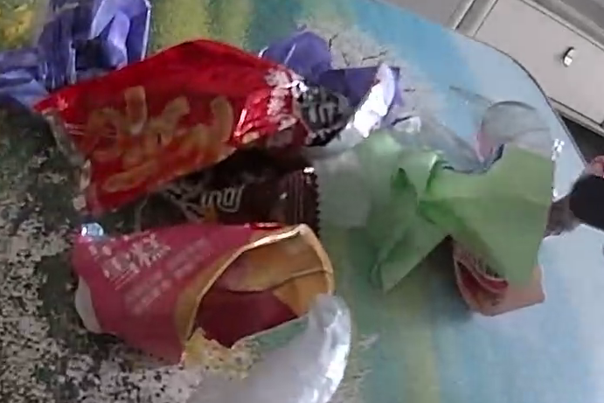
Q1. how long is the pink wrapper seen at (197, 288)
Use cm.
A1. 7.2 centimeters.

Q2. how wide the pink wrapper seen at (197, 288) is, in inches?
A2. 1.2 inches.

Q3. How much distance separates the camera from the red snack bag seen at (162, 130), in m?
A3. 0.145 meters.

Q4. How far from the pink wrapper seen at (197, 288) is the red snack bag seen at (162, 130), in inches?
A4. 1.9 inches.

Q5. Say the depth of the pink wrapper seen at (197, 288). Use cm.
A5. 13.2 centimeters.

